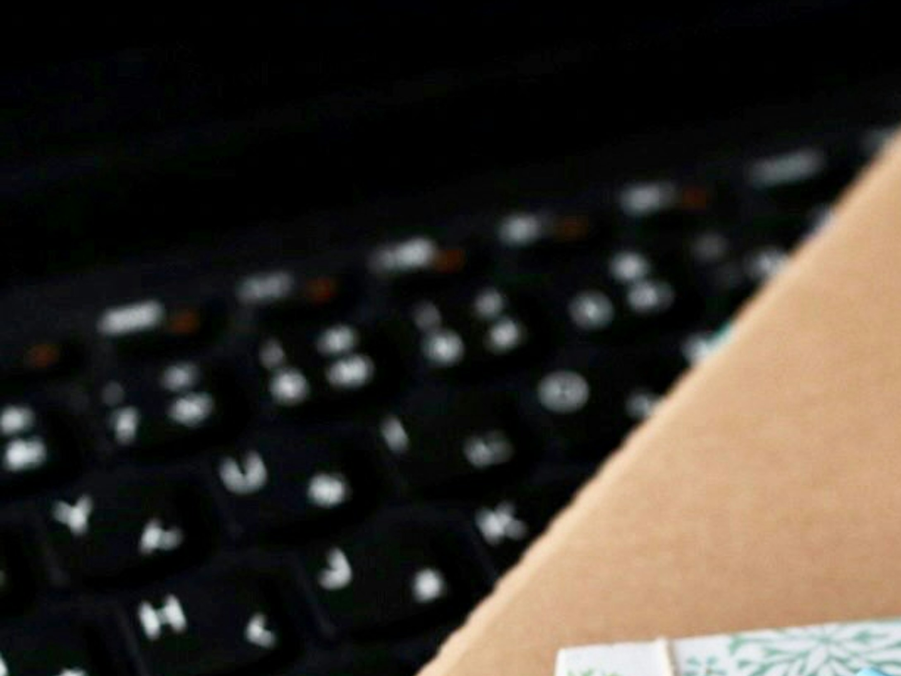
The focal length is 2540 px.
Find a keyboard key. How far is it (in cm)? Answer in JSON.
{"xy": [388, 580], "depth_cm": 26.1}
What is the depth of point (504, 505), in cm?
27.4
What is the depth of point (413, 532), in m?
0.27
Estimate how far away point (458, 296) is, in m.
0.30
